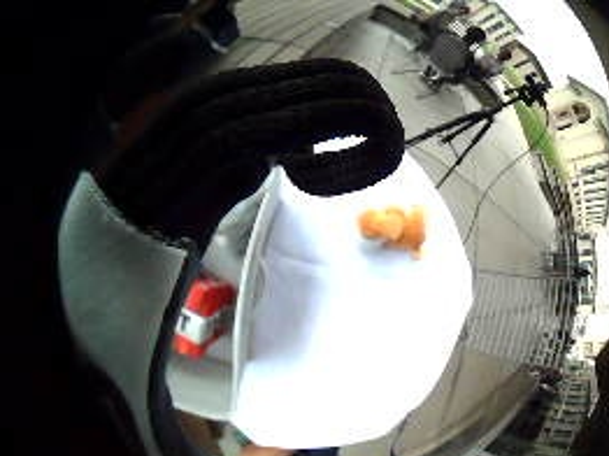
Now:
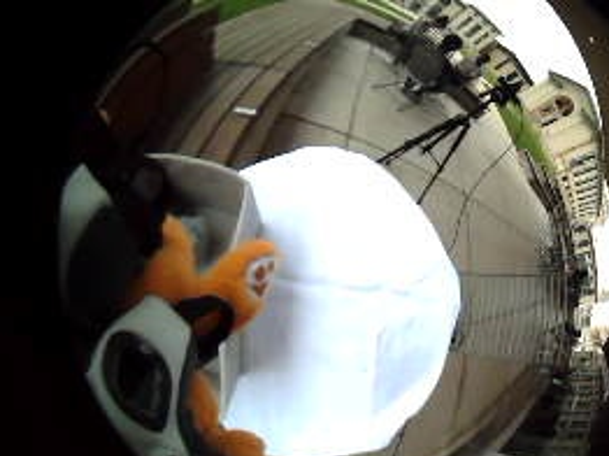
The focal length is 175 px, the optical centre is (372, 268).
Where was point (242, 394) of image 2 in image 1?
[249, 381]
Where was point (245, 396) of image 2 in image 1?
[251, 384]
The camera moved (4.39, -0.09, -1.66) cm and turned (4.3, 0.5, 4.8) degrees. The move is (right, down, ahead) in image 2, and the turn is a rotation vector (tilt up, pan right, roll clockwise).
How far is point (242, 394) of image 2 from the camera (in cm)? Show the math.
In image 1: (249, 381)
Lens distortion: too large to triangulate
Depth ≈ 27.3 cm
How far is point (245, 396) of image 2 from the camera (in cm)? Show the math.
In image 1: (251, 384)
Lens distortion: too large to triangulate
Depth ≈ 27.4 cm
